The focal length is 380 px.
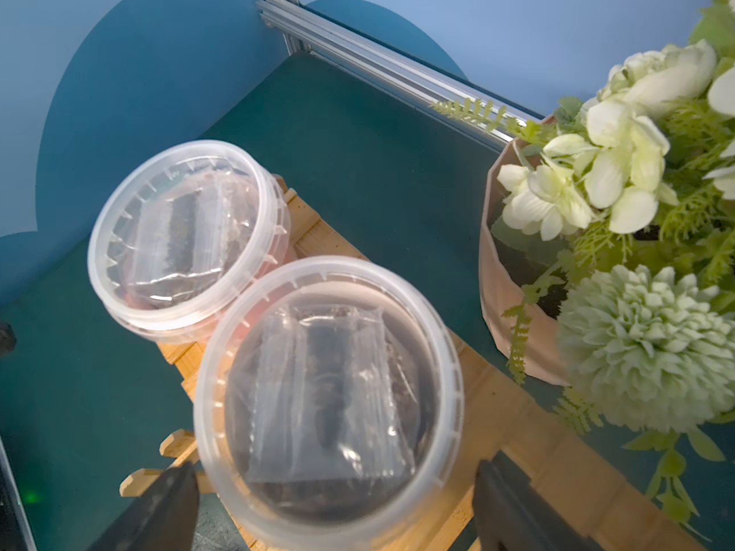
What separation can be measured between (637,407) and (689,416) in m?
0.016

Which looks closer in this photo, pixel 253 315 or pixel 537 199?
pixel 253 315

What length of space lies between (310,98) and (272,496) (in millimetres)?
656

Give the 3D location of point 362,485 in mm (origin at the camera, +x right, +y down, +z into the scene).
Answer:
(-2, 44, 87)

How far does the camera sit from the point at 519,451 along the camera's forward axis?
0.469 ft

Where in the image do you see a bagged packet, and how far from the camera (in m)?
(326,395), 0.097 m

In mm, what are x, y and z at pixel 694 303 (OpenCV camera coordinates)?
(118, 10, 153)

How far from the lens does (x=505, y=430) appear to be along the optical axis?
14.6cm

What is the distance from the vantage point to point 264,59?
67.4 cm

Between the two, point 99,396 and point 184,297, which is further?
point 99,396

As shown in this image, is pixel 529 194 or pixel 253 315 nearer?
pixel 253 315

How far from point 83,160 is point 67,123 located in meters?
0.055

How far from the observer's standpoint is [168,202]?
0.128 meters

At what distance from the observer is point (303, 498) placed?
0.087 metres

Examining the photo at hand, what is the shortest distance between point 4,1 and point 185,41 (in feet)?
0.719

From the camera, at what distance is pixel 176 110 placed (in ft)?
1.984

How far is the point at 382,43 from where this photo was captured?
0.577 m

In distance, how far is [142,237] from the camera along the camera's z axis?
0.405 feet
